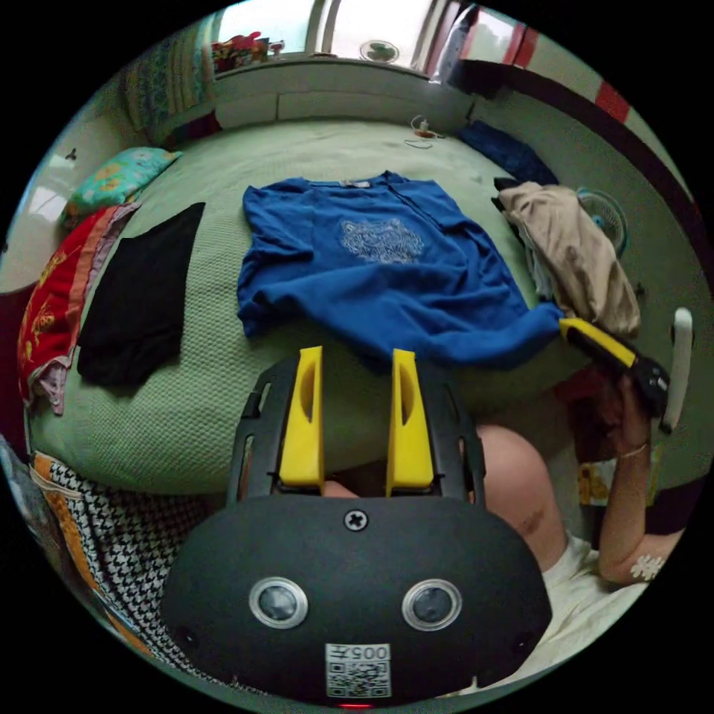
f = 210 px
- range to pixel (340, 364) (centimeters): 26.7
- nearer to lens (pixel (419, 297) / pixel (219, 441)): pixel (219, 441)
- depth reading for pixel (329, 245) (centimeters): 31.6
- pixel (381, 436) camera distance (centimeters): 26.3
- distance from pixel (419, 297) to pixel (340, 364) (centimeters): 15.2
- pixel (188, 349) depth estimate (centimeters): 24.1
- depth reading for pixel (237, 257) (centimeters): 28.7
